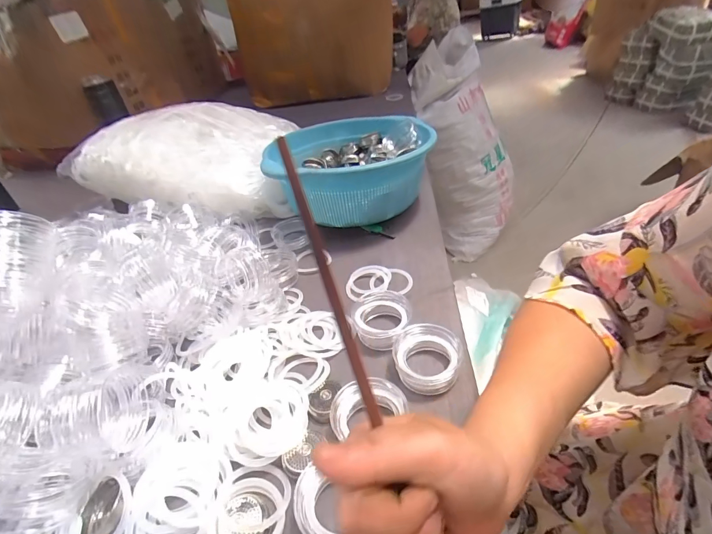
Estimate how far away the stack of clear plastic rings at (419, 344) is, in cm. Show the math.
Edge pixels: (426, 323), (426, 395)
Physical span ≈ 7.5 cm
Span in pixels = 395 - 323 = 72 px
Focal length ≈ 370 px
Distance from the camera = focal length · physical span / span in pixels = 370 · 7.5 / 72 = 38.5 cm
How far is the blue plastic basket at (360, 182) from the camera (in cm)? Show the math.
Edge pixels: (261, 159), (434, 145)
Physical span ≈ 30.4 cm
Span in pixels = √((434 - 261)² + (159 - 145)²) = 174 px
Distance from the camera = focal length · physical span / span in pixels = 370 · 30.4 / 174 = 64.6 cm
